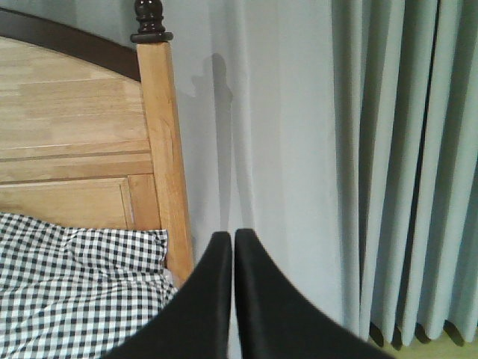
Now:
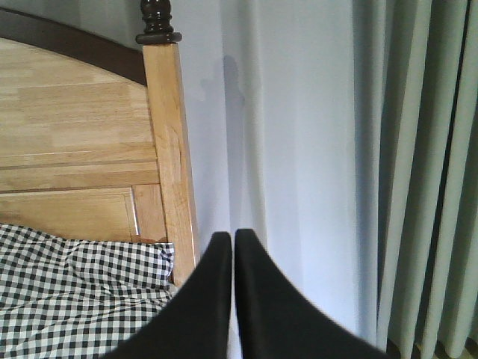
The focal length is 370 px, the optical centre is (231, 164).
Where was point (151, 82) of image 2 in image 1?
[145, 78]
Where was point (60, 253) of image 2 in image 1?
[60, 240]
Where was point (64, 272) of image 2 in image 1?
[64, 257]
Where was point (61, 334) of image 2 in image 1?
[62, 312]
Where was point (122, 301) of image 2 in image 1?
[119, 283]
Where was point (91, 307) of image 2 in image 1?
[90, 288]
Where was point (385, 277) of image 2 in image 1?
[366, 262]
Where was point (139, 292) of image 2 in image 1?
[134, 275]
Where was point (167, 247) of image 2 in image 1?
[161, 233]
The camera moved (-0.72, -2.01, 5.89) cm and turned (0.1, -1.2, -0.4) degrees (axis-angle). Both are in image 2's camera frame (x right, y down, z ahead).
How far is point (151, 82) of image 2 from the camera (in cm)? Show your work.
Same point in image 1: (145, 78)
Lens distortion: small
Without the rotation = (145, 78) rotated by (-0.1, 1.2, 0.4) degrees = (154, 79)
Shift in x = 154 − 151 = 3 px, too small to triangulate
Estimated depth ≈ 75.0 cm
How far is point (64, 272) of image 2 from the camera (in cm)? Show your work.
Same point in image 1: (64, 257)
Lens distortion: small
Without the rotation = (64, 257) rotated by (-0.1, 1.2, 0.4) degrees = (73, 256)
Shift in y = 256 − 272 = -16 px
Pixels from centre = 256 − 164 = 92 px
Depth = (focal length × move down − pixels from centre × move ahead) / shift = (370 × (-2.01) − 92 × 5.89) / (-16) = (-743.7 − 541.88) / (-16) = -1285.58 / (-16) = 80.3 cm
